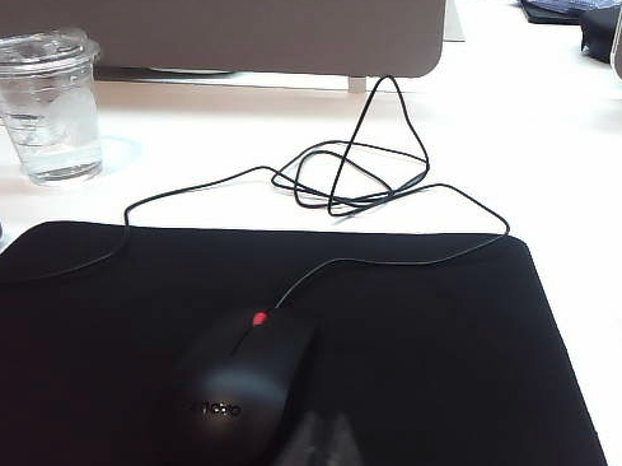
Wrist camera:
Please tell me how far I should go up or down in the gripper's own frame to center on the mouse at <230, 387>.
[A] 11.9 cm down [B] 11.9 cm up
A
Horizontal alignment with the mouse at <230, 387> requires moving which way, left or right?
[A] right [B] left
B
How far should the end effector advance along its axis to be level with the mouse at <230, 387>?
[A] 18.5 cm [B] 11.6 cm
B
